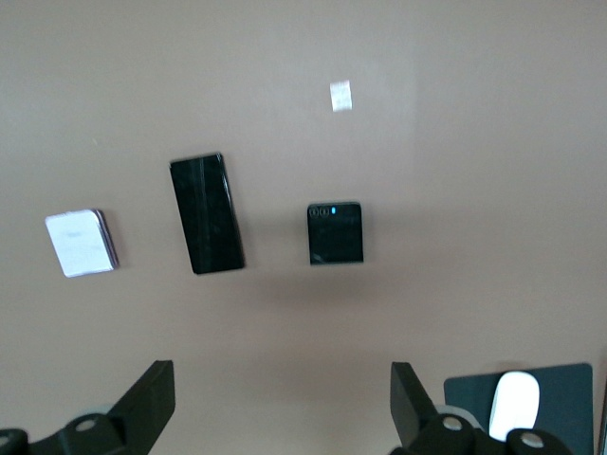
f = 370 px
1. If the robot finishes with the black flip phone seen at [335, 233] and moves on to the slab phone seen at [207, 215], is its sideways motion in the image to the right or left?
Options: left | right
left
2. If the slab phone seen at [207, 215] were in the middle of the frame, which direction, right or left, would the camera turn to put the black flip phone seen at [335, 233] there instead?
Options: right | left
right
